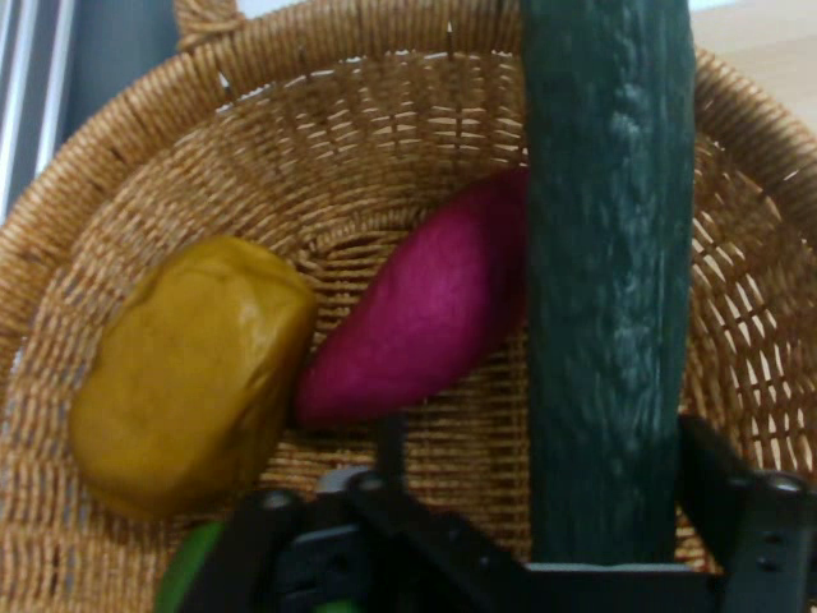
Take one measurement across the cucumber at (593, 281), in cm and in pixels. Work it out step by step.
Actual span ≈ 3.5 cm
Opposite edges: (530, 283), (689, 280)
Span in pixels = √((689 − 530)² + (283 − 280)²) = 159 px
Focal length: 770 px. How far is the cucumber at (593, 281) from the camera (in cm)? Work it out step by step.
Depth = focal length × actual span ÷ span in pixels = 770 × 3.5 ÷ 159 = 16.9 cm
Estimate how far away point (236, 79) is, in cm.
23.3
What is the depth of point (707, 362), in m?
0.238
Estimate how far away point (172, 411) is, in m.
0.220
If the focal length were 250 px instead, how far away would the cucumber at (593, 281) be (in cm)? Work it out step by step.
Depth = focal length × actual span ÷ span in pixels = 250 × 3.5 ÷ 159 = 5.5 cm
